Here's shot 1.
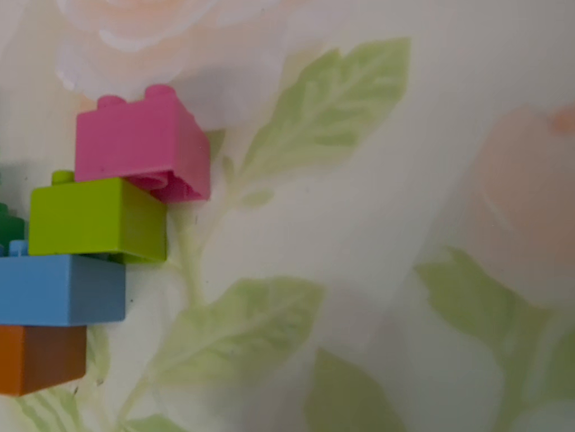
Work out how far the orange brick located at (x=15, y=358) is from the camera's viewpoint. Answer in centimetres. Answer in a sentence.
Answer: The photo places the orange brick located at (x=15, y=358) at a depth of 9.0cm.
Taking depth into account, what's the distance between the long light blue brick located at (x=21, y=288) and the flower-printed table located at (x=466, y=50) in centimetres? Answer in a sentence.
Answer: As the crow flies, the long light blue brick located at (x=21, y=288) to the flower-printed table located at (x=466, y=50) is 13.9cm.
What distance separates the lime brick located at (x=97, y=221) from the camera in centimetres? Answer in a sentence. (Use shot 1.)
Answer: Measured from the camera, the lime brick located at (x=97, y=221) is 9.5cm away.
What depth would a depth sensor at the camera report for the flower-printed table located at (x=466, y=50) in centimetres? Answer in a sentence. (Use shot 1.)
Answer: The flower-printed table located at (x=466, y=50) has a depth from the camera of 12.5cm.
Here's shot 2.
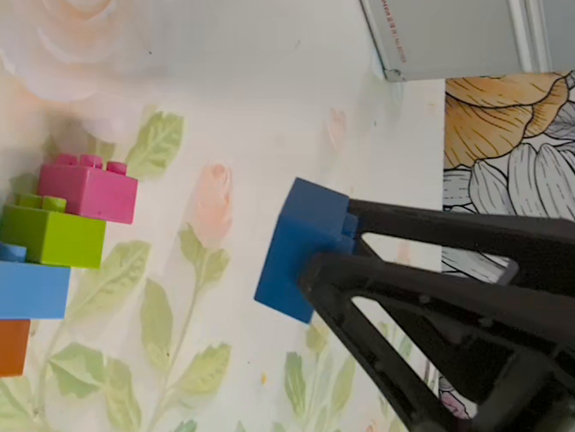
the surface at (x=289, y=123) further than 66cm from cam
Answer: Nope
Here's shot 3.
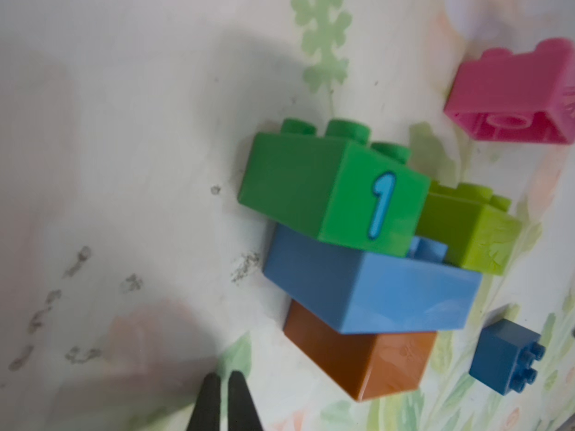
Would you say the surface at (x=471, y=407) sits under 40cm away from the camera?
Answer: Yep
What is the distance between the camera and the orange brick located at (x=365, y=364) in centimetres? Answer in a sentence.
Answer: From the viewpoint of this photo, the orange brick located at (x=365, y=364) is 9.1cm away.
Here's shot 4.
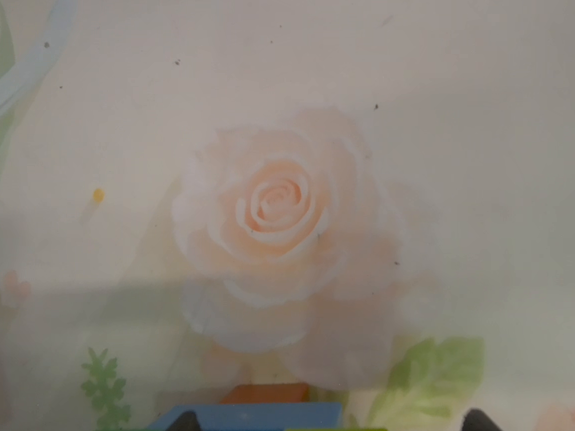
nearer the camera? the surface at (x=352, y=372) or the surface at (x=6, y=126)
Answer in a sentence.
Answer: Between the surface at (x=352, y=372) and the surface at (x=6, y=126), the one closer to the camera is the surface at (x=352, y=372).
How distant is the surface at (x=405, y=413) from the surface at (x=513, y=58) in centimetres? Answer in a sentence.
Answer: The real-world distance between the surface at (x=513, y=58) and the surface at (x=405, y=413) is approximately 14.3cm.
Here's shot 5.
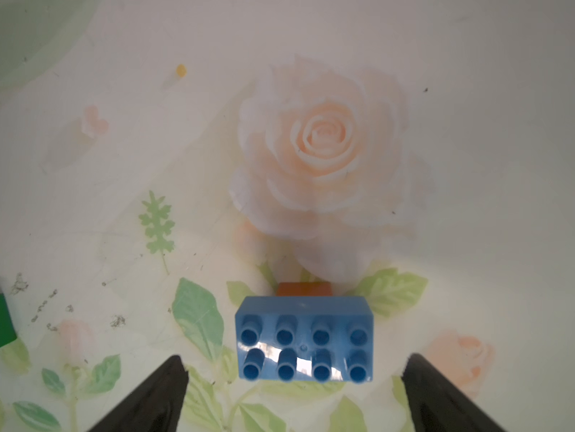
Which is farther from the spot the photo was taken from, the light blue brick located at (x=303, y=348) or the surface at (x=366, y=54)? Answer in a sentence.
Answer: Of the light blue brick located at (x=303, y=348) and the surface at (x=366, y=54), the one sitting further away is the surface at (x=366, y=54).
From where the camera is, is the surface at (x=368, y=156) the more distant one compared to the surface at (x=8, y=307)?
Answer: Nope
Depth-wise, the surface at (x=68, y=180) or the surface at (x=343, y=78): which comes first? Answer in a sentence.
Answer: Comparing the surface at (x=68, y=180) with the surface at (x=343, y=78), the nearer to the camera is the surface at (x=343, y=78).
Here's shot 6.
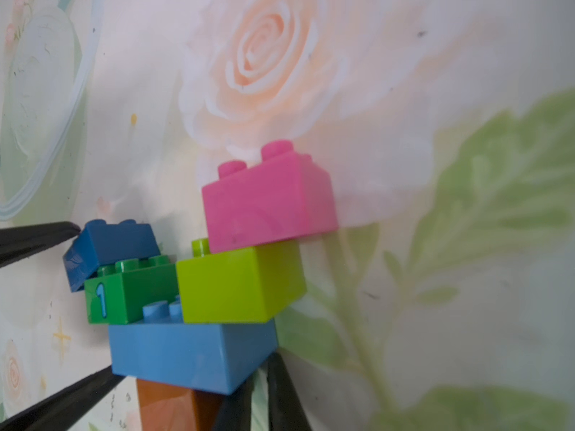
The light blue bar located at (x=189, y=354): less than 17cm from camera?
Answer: Yep
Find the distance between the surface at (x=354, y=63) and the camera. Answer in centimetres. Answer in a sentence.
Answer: The range from the camera to the surface at (x=354, y=63) is 8.6cm.
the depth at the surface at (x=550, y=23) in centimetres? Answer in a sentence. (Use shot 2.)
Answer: The surface at (x=550, y=23) sits 49.1cm from the camera.
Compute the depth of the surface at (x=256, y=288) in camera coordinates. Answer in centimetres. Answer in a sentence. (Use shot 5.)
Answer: The camera sees the surface at (x=256, y=288) at a depth of 15.0cm.
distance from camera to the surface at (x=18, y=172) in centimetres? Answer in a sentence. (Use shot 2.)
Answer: The surface at (x=18, y=172) appears at a camera distance of 23.0cm.
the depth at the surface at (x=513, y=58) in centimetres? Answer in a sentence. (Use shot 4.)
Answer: The surface at (x=513, y=58) sits 13.1cm from the camera.
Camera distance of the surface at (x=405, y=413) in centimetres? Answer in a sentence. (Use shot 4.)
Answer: The distance from the camera to the surface at (x=405, y=413) is 12.8cm.
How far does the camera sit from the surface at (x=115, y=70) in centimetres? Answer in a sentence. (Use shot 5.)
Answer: In camera coordinates, the surface at (x=115, y=70) has a depth of 14.4cm.
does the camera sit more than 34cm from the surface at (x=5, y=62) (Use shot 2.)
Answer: Nope
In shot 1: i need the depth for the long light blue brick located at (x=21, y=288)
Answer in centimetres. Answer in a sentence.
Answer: The distance from the camera to the long light blue brick located at (x=21, y=288) is 9.2cm.
